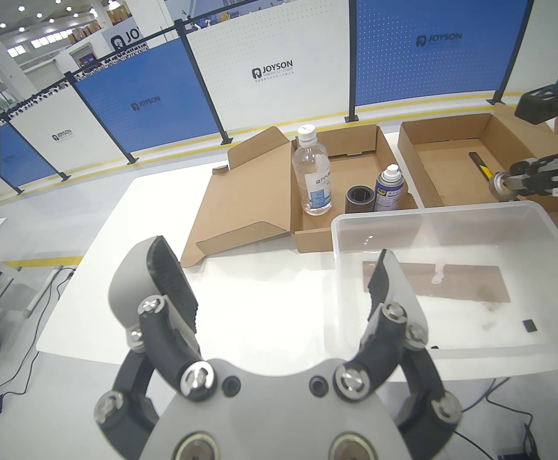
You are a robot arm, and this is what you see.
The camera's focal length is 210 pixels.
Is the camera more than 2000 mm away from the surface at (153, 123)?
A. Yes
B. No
A

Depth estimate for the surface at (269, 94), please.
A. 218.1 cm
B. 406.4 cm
A

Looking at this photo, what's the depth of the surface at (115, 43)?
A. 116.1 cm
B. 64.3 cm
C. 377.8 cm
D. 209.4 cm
D

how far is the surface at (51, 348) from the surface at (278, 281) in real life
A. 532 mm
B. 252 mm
A

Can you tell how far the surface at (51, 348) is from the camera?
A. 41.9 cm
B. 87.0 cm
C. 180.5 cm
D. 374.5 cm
A

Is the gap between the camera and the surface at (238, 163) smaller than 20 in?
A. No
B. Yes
A

